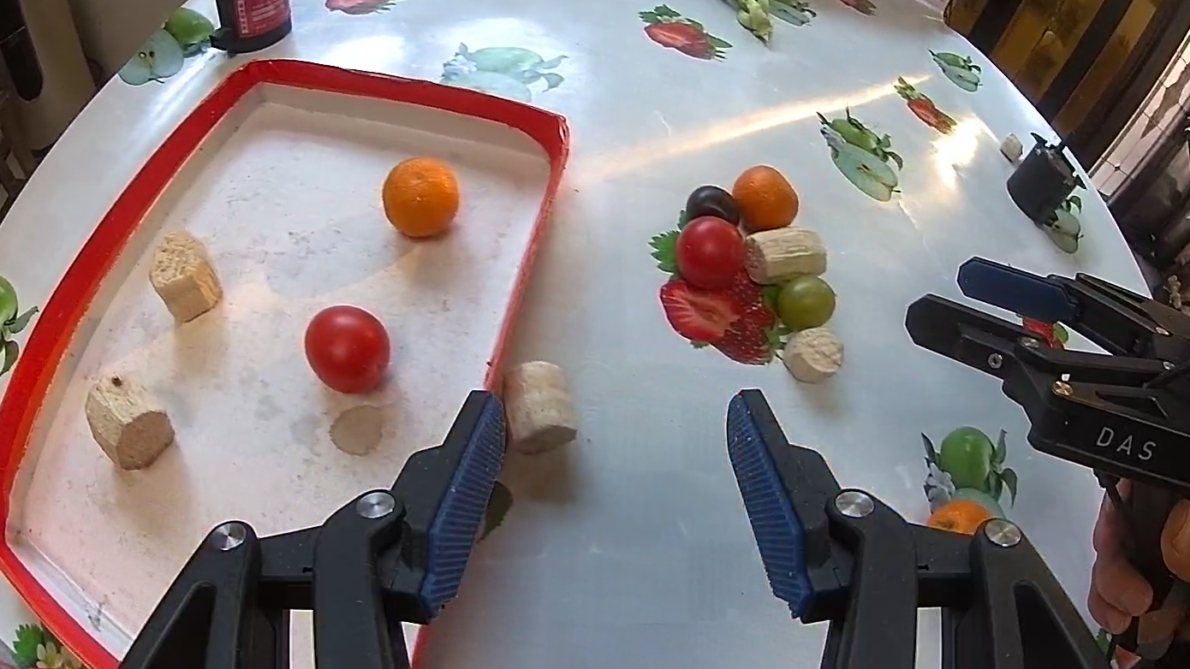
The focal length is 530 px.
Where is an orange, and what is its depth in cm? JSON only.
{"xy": [419, 189], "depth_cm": 21.0}
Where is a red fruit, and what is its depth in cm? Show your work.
Pixel: (694, 312)
Opposite edges: (661, 302), (731, 324)
Span in the image = √((731 − 661)² + (324 − 302)²) = 73 px
True span ≈ 3.4 cm
Distance from the camera = focal length × true span / span in the image = 530 × 3.4 / 73 = 24.7 cm
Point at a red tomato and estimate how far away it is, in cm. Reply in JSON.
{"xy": [342, 344], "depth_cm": 16.4}
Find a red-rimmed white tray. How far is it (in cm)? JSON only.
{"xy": [276, 166], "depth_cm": 23.5}
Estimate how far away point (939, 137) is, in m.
0.419
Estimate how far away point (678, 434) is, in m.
0.201
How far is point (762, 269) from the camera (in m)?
0.243
